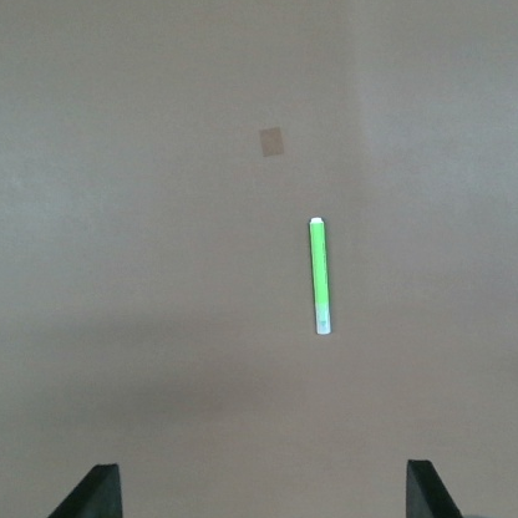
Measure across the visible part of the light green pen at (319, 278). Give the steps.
Real size ≈ 13.3 cm
Edge pixels: (316, 218), (323, 333)
Apparent size = √((323 − 316)² + (333 − 218)²) = 115 px
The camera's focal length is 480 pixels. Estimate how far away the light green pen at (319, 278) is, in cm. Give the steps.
Distance = focal length × real size ÷ apparent size = 480 × 13.3 ÷ 115 = 55.5 cm
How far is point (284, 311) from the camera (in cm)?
56.2
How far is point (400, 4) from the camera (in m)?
0.52
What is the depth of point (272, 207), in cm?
54.8
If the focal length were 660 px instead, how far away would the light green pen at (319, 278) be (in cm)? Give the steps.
Distance = focal length × real size ÷ apparent size = 660 × 13.3 ÷ 115 = 76.3 cm
